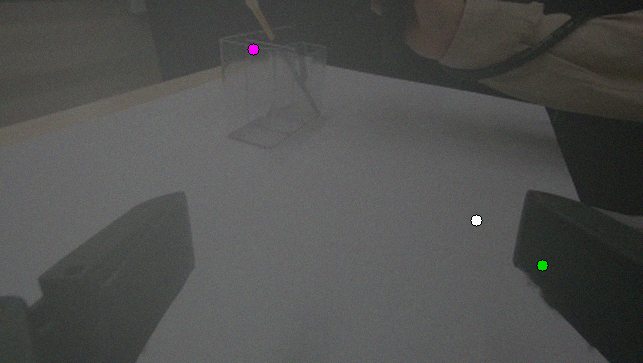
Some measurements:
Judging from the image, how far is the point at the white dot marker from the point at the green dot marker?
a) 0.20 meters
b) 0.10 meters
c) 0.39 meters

a

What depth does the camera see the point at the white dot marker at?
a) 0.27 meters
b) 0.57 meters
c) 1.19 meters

a

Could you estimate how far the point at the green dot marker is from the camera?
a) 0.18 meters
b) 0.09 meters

b

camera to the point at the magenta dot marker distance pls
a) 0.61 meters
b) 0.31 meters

b

